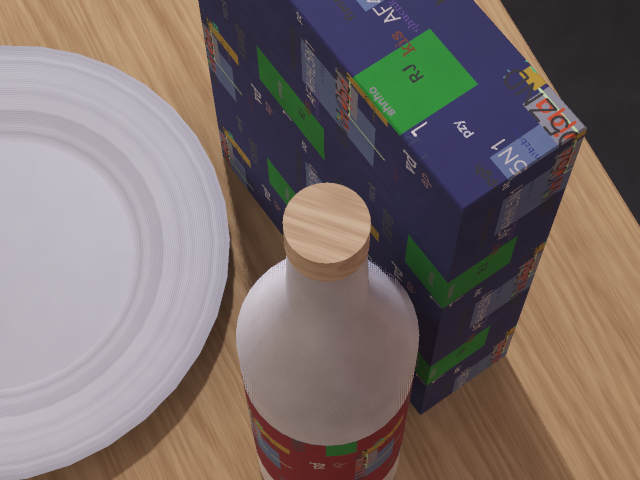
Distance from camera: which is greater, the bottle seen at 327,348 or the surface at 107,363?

The surface at 107,363 sits farther back.

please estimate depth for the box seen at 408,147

53.1 cm from the camera.

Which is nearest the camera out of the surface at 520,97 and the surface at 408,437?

That's the surface at 520,97.

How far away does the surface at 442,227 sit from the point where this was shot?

55.1 cm.

